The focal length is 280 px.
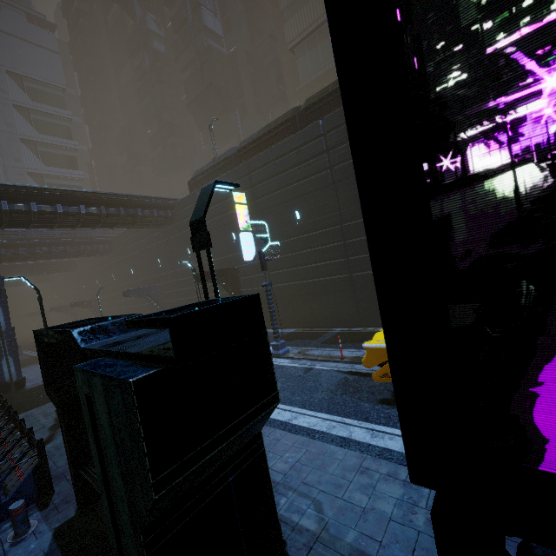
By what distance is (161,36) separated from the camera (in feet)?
148

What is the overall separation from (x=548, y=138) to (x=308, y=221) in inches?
644

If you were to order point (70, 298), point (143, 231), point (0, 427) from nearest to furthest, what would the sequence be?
point (0, 427) → point (143, 231) → point (70, 298)

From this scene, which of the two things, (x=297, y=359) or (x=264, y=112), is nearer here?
(x=297, y=359)

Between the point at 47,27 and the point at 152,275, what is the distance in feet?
205

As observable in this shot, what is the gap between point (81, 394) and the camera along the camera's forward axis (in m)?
3.27

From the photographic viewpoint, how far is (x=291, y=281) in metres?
18.4

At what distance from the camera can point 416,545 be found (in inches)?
151

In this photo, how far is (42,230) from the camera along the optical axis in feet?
97.0

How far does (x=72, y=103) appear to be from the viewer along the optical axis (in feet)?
193

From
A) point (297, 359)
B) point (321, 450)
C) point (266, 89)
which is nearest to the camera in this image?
point (321, 450)

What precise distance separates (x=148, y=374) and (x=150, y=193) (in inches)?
2425

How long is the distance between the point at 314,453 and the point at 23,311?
9332 cm

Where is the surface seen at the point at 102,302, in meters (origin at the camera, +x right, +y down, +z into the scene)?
(-25.43, 3.58, 40.19)

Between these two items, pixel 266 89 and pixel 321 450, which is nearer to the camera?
pixel 321 450

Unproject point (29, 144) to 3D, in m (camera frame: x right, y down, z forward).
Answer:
(-44.94, -24.16, 50.38)

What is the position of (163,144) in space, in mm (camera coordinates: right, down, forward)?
(-18582, -21691, 45219)

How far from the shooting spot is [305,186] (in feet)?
54.6

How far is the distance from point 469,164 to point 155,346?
3128 millimetres

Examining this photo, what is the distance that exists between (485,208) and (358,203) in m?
14.8

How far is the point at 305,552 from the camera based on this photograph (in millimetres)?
4020

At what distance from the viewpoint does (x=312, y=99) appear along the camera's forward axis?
16.5 meters
